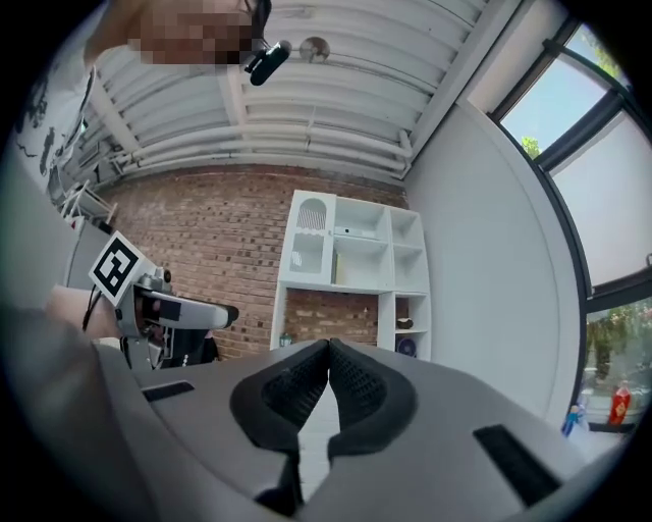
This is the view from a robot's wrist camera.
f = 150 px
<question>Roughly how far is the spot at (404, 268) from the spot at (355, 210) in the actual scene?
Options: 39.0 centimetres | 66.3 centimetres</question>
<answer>66.3 centimetres</answer>
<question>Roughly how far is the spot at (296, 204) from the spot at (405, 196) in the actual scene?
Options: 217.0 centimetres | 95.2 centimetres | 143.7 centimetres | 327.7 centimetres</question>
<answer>143.7 centimetres</answer>
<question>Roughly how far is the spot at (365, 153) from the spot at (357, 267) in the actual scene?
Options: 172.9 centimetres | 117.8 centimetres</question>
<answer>117.8 centimetres</answer>
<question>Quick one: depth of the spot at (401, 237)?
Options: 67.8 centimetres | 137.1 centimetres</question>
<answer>137.1 centimetres</answer>
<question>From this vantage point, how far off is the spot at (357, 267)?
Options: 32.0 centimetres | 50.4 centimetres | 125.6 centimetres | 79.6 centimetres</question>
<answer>125.6 centimetres</answer>
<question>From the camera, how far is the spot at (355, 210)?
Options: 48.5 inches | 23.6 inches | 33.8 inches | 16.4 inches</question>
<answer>48.5 inches</answer>
